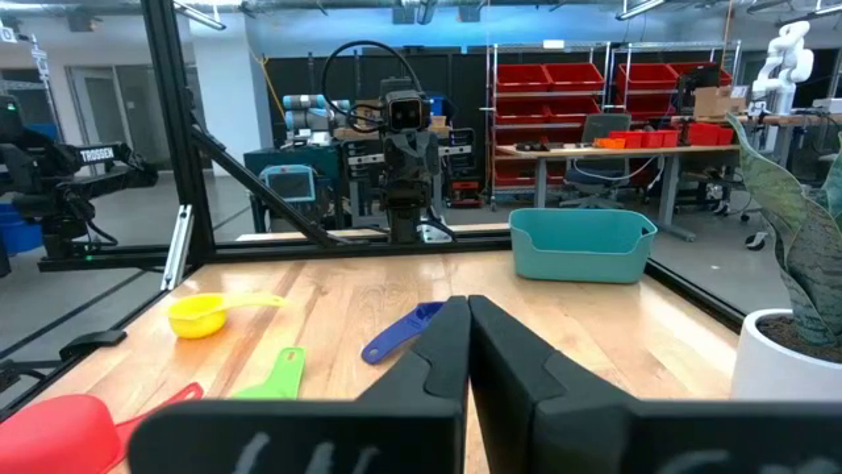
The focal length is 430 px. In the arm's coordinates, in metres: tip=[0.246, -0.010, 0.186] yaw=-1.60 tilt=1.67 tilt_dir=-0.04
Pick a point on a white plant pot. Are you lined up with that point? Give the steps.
White plant pot: pixel (779, 374)
Going straight down, the gripper lands: below the image
Offset right in the image ≈ 0.247 m
Offset up in the image ≈ 0.172 m
Image right, in the arm's axes = (cos(yaw), sin(yaw)) = (cos(-1.60), sin(-1.60)) = (-0.029, -1.000)
Image up, in the arm's axes = (-sin(yaw), cos(yaw)) = (1.000, -0.029)
Move = offset right · image right + offset up · image up = 0.247 · (-0.029, -1.000) + 0.172 · (1.000, -0.029) = (0.165, -0.252) m
Target = tip + move = (0.246, -0.010) + (0.165, -0.252) = (0.411, -0.262) m
Distance to move = √(0.165² + (-0.252)²) = 0.301 m
Lined up (within 0.02 m)? 0.301 ≥ 0.02, so no
